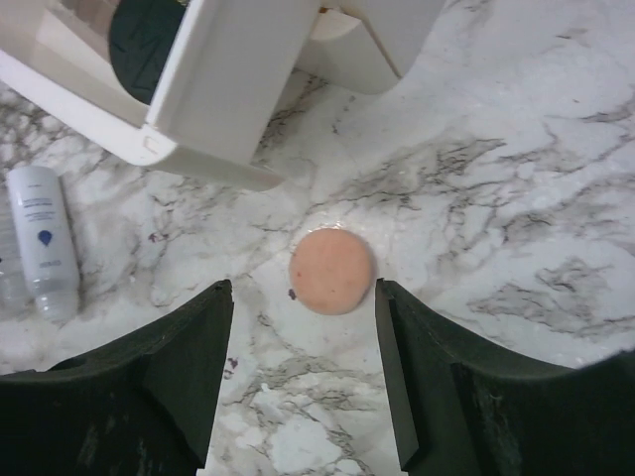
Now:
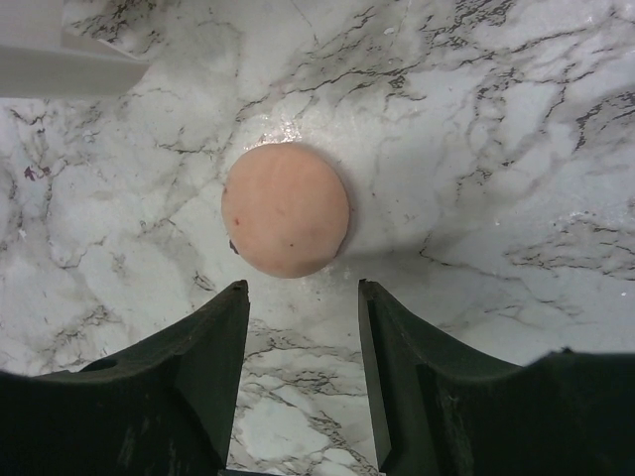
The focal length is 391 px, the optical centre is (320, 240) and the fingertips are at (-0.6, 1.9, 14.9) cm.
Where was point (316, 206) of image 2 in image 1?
[351, 267]
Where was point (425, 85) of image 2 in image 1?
[420, 202]
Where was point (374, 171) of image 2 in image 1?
[388, 249]
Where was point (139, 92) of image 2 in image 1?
[245, 192]
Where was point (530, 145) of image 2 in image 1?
[478, 239]
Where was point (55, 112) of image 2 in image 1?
[184, 199]
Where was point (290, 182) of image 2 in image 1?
[336, 252]
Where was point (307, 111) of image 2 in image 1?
[350, 211]
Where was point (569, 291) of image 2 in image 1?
[506, 329]
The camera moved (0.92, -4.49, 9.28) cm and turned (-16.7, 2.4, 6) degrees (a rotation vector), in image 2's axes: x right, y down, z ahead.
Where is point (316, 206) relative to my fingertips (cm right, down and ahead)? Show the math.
In image 1: (351, 267)
Lens distortion: small
With the camera's turn undone = (351, 267) rotated by (16.7, -2.4, -6) degrees = (332, 149)
Parallax in y = 149 - 206 = -57 px
Pixels from centre = 149 - 240 = -91 px
Depth = (focal length * move down - pixels from centre * move ahead) / parallax = (391 * (-4.49) - (-91) * 9.28) / (-57) = (-1755.59 - (-844.48)) / (-57) = -911.11 / (-57) = 16.0 cm
Right of the camera = (x - centre x) * depth / focal length = (316 - 320) * 16.0 / 391 = -0.2 cm
Down from the camera = (y - centre y) * depth / focal length = (206 - 240) * 16.0 / 391 = -1.4 cm
Offset = (right, down, depth) - fingertips = (-0.2, -1.4, 16.0) - (-0.6, 1.9, 14.9) = (0.4, -3.3, 1.1) cm
Would the fingertips close on that exact spot? no
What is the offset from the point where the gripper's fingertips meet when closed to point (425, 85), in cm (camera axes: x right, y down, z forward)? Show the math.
In image 1: (420, 202)
Lens distortion: small
With the camera's turn undone = (420, 202) rotated by (16.7, -2.4, -6) degrees = (399, 71)
Parallax in x = 399 - 425 = -26 px
Pixels from centre = 399 - 320 = 79 px
Depth = (focal length * move right - pixels from centre * move ahead) / parallax = (391 * 0.92 - 79 * 9.28) / (-26) = (359.72 - 733.12) / (-26) = -373.4 / (-26) = 14.4 cm
Right of the camera = (x - centre x) * depth / focal length = (425 - 320) * 14.4 / 391 = 3.9 cm
Down from the camera = (y - centre y) * depth / focal length = (85 - 240) * 14.4 / 391 = -5.7 cm
Offset = (right, down, depth) - fingertips = (3.9, -5.7, 14.4) - (-0.6, 1.9, 14.9) = (4.5, -7.6, -0.5) cm
Would the fingertips close on that exact spot? no
